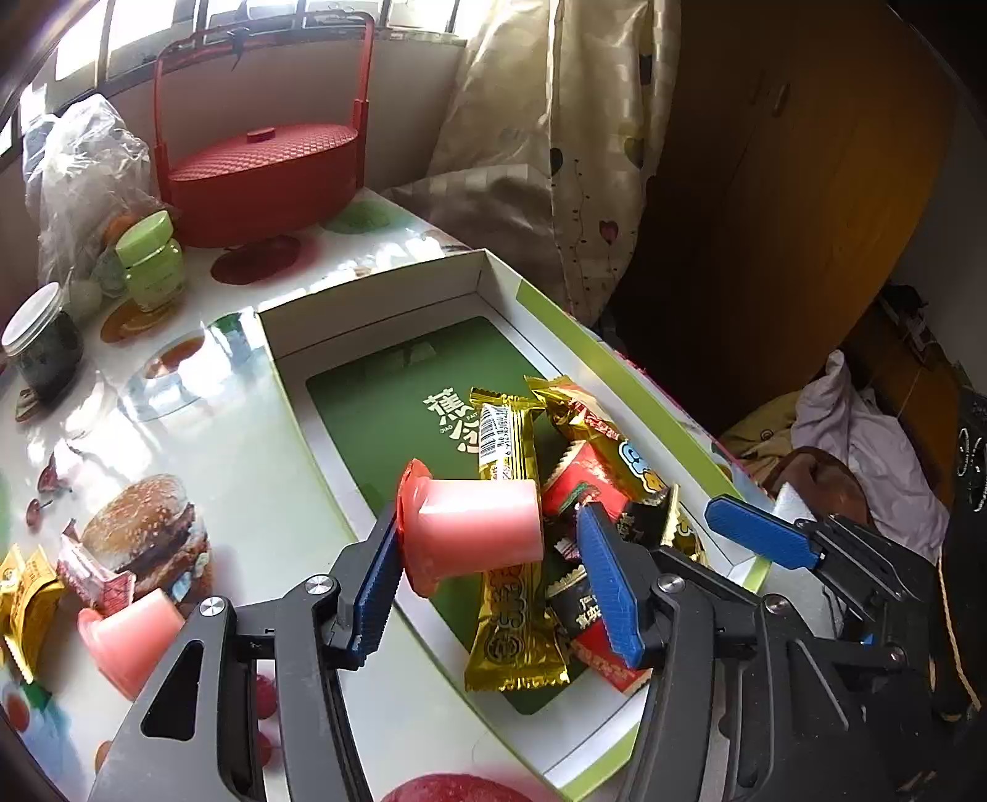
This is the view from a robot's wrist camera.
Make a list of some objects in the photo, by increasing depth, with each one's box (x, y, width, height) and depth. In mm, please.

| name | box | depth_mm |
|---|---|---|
| gold snack wrapper | [465, 388, 104, 303] | 113 |
| red candy packet | [571, 619, 81, 77] | 118 |
| gold snack wrapper | [526, 376, 181, 188] | 174 |
| green cardboard box | [260, 250, 509, 550] | 194 |
| red woven basket | [154, 12, 220, 235] | 228 |

